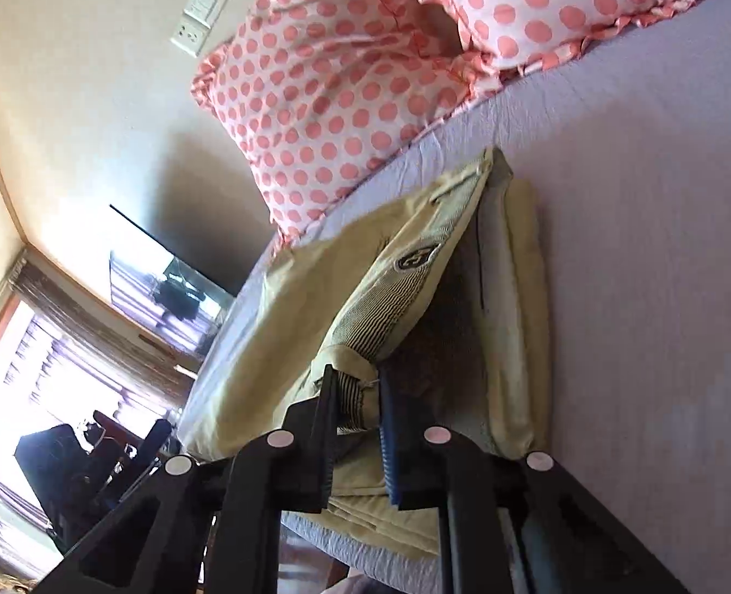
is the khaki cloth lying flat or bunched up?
It's bunched up, with part of it lifted into a peak.
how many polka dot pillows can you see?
Two polka dot pillows are in view, one of them cut off by the top edge.
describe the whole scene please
A black gripper is holding a piece of khaki cloth with a striped band and a dark badge, over a bed with a lilac sheet. Pink-dotted pillows lie further up the bed. On the left there's a bright window with curtains, a dark reflective screen or panel by the wall, and part of another black gripper.
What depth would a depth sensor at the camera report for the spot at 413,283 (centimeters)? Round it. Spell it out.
Thirteen centimetres.
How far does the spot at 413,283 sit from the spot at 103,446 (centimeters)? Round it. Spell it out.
Twenty-two centimetres.
